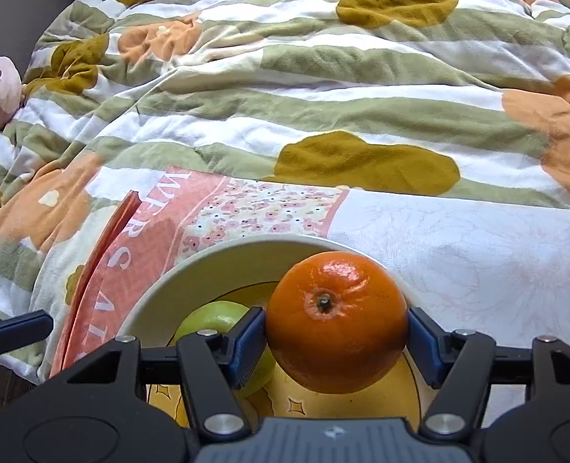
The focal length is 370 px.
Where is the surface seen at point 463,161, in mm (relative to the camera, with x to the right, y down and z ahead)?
(232, -93, 450)

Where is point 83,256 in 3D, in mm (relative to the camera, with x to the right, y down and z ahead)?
(-341, 43, 569)

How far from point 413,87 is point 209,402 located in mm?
563

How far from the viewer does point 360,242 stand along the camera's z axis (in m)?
0.24

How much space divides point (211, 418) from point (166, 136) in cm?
68.8

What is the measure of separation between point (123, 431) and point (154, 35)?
972 millimetres

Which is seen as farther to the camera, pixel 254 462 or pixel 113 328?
pixel 113 328

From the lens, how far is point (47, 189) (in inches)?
26.17

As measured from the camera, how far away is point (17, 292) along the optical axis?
570 millimetres

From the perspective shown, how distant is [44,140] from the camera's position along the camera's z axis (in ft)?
2.34

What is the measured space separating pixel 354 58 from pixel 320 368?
0.60 meters

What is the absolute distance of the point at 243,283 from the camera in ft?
0.75

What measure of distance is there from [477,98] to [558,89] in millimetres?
167

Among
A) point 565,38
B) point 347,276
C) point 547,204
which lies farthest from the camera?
point 565,38

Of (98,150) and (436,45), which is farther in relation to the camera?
(98,150)

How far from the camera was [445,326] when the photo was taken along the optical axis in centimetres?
19.4

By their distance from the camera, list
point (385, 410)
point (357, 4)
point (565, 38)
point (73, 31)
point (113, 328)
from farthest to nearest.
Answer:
point (73, 31), point (357, 4), point (565, 38), point (113, 328), point (385, 410)

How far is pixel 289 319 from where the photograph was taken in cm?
12.2

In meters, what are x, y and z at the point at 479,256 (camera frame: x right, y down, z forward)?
(0.118, 0.016, 0.209)

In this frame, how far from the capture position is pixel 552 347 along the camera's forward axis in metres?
0.07

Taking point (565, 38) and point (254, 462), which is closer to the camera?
point (254, 462)

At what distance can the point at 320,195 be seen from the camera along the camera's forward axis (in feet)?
0.97

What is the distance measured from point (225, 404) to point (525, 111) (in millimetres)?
556
